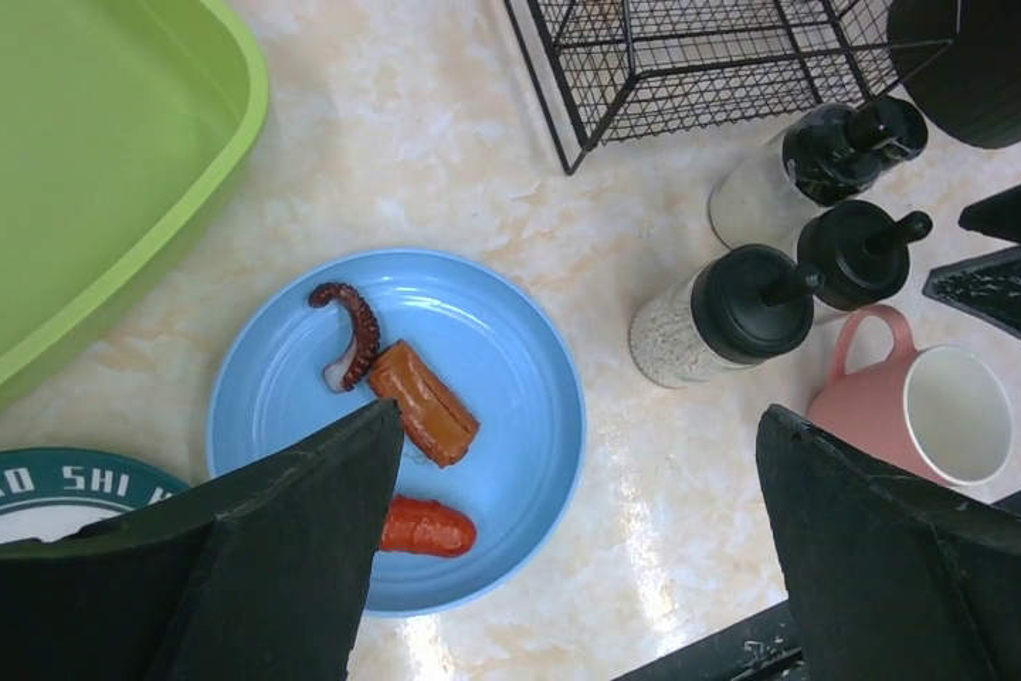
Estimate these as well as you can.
- What is the distance between the camera and the blue plate at (448,305)?
- Approximately 37.1 cm
- When you look at this photo, can you tell me which of the two, the black-lidded jar at (728,319) or the pink mug, is positioned farther away from the camera that took it?
- The pink mug
- What would you say the width of the black-lidded jar at (728,319) is?
- Approximately 5.8 cm
